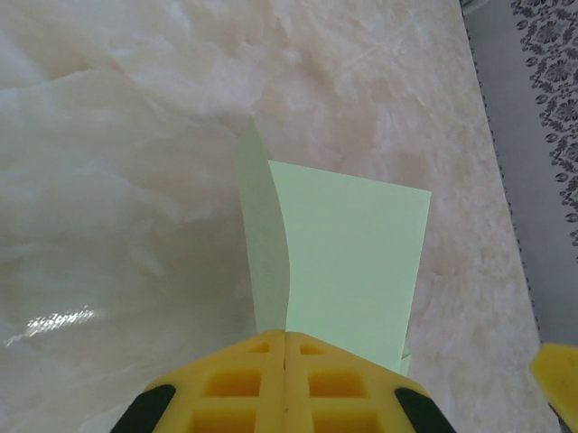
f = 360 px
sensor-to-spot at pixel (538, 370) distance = 0.16 meters
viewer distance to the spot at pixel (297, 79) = 0.24 meters
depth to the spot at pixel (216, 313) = 0.17 meters
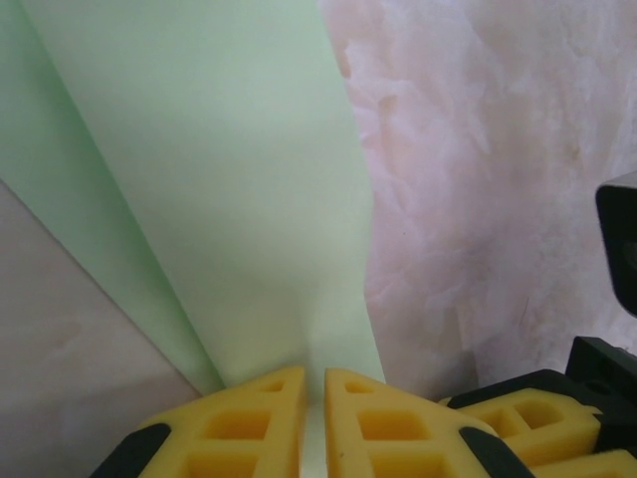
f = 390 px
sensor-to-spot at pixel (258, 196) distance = 0.09 meters
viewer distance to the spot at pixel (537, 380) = 0.11 meters
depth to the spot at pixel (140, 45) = 0.07 meters
